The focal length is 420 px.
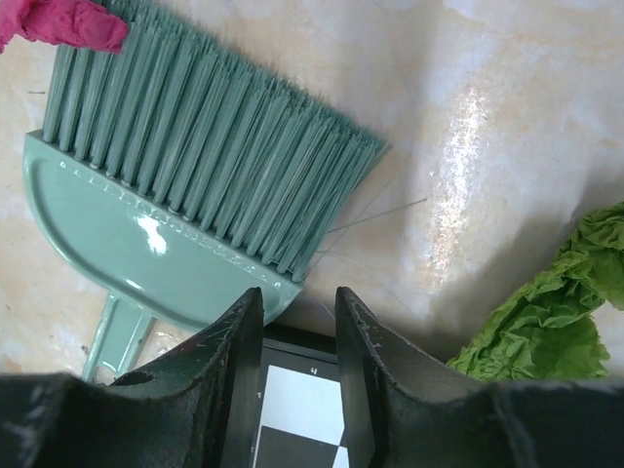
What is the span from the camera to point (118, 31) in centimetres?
13.9

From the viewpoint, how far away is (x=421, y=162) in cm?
14.7

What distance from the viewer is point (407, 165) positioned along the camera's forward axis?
148 millimetres

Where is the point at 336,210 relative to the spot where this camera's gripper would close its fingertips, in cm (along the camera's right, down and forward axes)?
(1.4, -3.0, 0.6)

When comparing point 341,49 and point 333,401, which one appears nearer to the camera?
point 341,49

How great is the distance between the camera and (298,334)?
0.174 metres

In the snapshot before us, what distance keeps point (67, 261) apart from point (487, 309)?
0.580 ft

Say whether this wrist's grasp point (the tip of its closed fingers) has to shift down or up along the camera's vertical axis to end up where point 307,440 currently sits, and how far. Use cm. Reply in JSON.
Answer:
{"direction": "down", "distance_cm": 7.0}

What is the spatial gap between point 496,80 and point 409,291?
0.270 ft

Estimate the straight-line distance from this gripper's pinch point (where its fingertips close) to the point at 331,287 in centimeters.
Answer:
2.8

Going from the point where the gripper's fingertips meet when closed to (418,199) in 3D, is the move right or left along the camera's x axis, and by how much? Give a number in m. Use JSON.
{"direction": "right", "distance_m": 0.043}

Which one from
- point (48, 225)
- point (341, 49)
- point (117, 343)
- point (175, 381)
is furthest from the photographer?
point (117, 343)

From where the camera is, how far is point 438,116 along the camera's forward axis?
0.139 meters

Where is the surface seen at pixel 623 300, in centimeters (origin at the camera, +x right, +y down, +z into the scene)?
(9.2, 2.0, 12.3)

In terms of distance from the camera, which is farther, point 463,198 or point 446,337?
point 446,337

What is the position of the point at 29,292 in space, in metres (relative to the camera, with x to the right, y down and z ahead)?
(-0.140, 0.029, 0.206)

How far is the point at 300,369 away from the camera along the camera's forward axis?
169 millimetres

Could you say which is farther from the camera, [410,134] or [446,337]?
[446,337]

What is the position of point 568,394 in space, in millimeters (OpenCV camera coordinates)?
(21, 13, 34)

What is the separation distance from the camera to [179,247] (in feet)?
0.563

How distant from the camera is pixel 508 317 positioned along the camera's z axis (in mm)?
148

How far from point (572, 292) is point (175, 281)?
0.152m

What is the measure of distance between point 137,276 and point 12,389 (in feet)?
0.528

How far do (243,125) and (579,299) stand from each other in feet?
0.417

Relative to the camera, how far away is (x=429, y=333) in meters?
0.175

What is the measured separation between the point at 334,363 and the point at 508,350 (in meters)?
0.063

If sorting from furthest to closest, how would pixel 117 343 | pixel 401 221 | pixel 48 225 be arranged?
pixel 117 343, pixel 48 225, pixel 401 221
